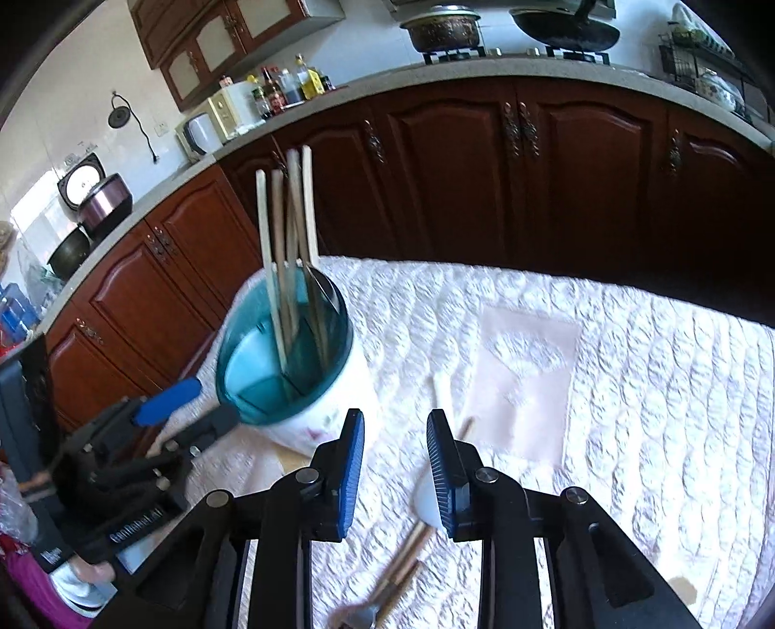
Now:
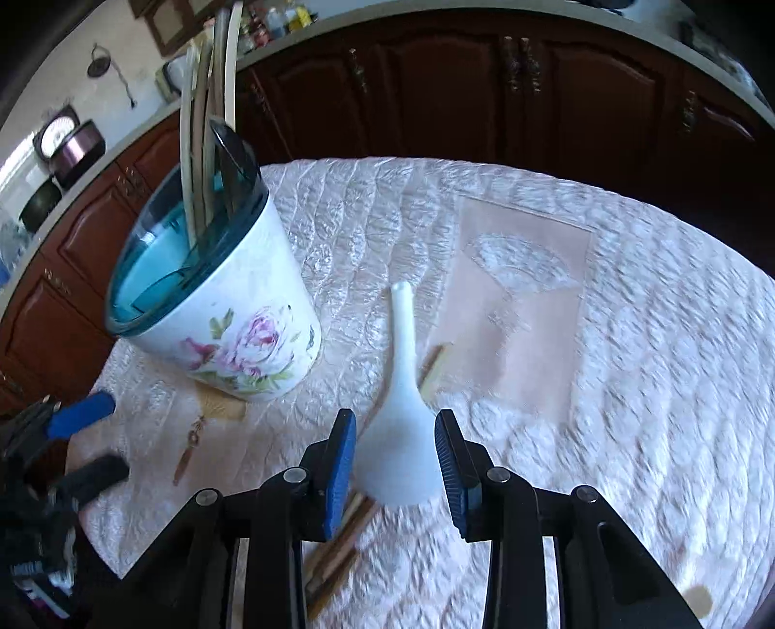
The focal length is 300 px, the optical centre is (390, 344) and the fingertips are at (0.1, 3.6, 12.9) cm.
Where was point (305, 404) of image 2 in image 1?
[375, 464]
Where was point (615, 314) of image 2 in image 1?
[596, 384]
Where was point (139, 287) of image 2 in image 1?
[241, 381]
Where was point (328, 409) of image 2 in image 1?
[393, 466]
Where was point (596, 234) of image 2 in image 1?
[582, 326]
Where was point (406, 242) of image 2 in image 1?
[441, 339]
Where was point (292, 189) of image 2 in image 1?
[343, 287]
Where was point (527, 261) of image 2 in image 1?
[531, 351]
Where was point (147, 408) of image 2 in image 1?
[227, 468]
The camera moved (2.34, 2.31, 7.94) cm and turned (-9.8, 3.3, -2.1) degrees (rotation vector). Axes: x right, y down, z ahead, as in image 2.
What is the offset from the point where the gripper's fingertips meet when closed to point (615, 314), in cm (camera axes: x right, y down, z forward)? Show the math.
In image 1: (596, 384)
Lens distortion: large, but it has little effect on this depth
Corrected for the turn = (596, 384) rotated by (9.8, -3.3, 2.1) degrees = (569, 339)
Shift in x = 569 - 615 = -46 px
Pixels from centre = 569 - 390 = 179 px
Depth = (focal length · move right - pixels from centre · move ahead) / shift = (300 · 2.34 - 179 · 7.94) / (-46) = (702 - 1421.26) / (-46) = -719.26 / (-46) = 15.6 cm
Right of the camera ≈ 14.9 cm
Down from the camera ≈ -2.0 cm
From the fingertips = (right, down, depth) - fingertips = (14.9, -2.0, 15.6) - (0.1, 3.6, 12.9) = (14.8, -5.6, 2.7) cm
If I closed now, would that point be between the fingertips? no
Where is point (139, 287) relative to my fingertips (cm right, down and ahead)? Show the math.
In image 1: (241, 381)
Lens distortion: too large to triangulate
Depth by eye ≈ 14.1 cm
Right of the camera ≈ -16.3 cm
Down from the camera ≈ -3.7 cm
From the fingertips = (right, down, depth) - fingertips = (-16.3, -3.7, 14.1) - (0.1, 3.6, 12.9) = (-16.4, -7.3, 1.2) cm
If I closed now, would that point be between the fingertips? no
